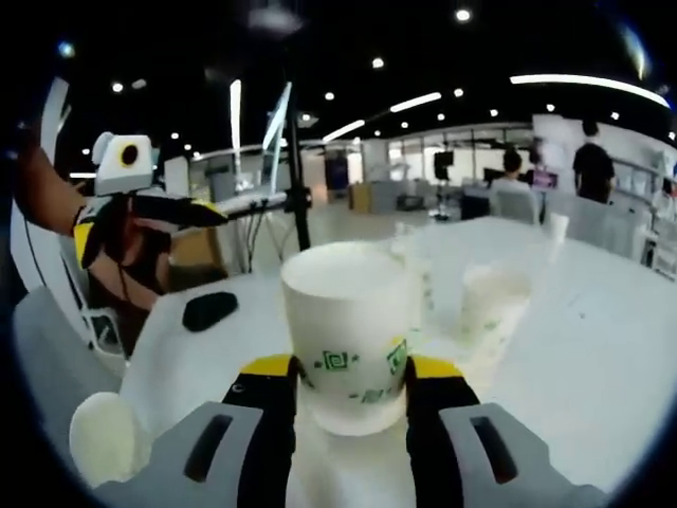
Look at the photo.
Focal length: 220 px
Q1. Let me know the depth of point <317, 114>.
[A] 458 cm
[B] 892 cm
A1. A

Q2. How far away from the viewer does point <327, 292> sit?
[A] 7 cm
[B] 4 cm
A2. A

Q3. Between point <336, 438> and point <333, 147>, which is nearer the lens?
[A] point <333, 147>
[B] point <336, 438>
A3. B

Q4. Point <239, 179> vs point <293, 325>, which is nearer the lens?
[A] point <239, 179>
[B] point <293, 325>
A4. B

Q5. Determine whether point <374, 164> is located at a distance greater than 350 cm from the camera.
[A] Yes
[B] No
A5. A

Q6. Quick check: how far is point <239, 179> from point <317, 114>?
[A] 128 cm
[B] 527 cm
[C] 260 cm
A6. C

